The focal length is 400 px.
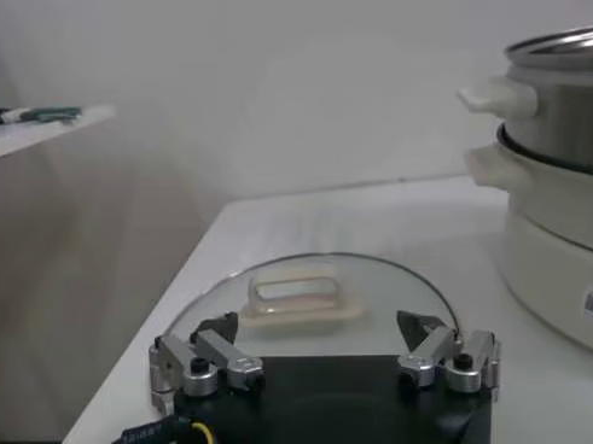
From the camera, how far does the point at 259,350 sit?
359mm

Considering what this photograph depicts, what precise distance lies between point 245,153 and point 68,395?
31.63 inches

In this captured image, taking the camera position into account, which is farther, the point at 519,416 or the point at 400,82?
the point at 400,82

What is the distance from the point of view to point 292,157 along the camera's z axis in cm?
69.7

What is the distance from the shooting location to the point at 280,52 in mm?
630

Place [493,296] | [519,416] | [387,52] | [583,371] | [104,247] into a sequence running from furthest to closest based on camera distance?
1. [104,247]
2. [387,52]
3. [493,296]
4. [583,371]
5. [519,416]

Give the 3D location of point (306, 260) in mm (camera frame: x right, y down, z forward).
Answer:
(12, 46, 486)

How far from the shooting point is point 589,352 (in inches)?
11.80

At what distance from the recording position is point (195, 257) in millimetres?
551

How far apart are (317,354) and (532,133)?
0.25 metres

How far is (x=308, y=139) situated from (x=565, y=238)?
0.46m

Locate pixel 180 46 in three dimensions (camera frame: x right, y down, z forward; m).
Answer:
(-0.187, -0.283, 0.641)

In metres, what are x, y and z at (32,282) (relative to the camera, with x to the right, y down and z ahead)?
(-0.580, 0.133, 0.863)

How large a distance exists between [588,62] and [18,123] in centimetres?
61.7

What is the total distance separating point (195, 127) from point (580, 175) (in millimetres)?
583

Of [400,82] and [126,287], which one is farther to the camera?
[126,287]

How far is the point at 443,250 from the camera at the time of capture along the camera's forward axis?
0.47 metres

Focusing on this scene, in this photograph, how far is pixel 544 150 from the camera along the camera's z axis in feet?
0.93

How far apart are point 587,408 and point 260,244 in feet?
1.30

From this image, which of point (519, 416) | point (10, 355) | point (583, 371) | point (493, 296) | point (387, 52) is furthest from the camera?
point (10, 355)

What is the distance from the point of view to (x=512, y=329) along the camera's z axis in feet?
1.11

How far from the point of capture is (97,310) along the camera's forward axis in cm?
87.7

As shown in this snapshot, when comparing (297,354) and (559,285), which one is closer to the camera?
(559,285)
